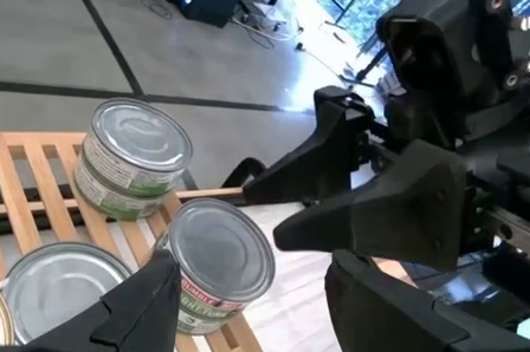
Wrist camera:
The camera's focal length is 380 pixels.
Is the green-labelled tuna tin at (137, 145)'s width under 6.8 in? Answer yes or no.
yes
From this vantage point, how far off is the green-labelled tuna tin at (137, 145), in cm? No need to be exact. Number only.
31
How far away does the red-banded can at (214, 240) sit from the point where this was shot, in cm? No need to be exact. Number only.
28
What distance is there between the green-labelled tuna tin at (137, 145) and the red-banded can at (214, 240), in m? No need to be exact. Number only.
0.10
